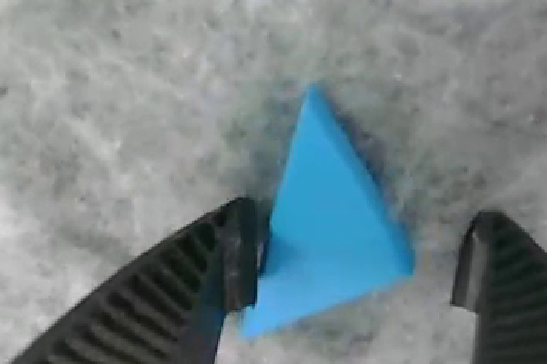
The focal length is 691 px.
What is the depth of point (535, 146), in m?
0.112
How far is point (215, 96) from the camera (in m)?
0.109
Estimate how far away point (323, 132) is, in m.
0.107
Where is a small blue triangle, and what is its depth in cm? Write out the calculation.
Pixel: (329, 223)
Edges: (273, 209), (412, 247)
Span in the image = √((412 − 273)² + (247 − 209)²) = 144 px
Real span ≈ 2.5 cm
Distance from the camera = focal length × real span ÷ span in the image = 691 × 2.5 ÷ 144 = 12.0 cm
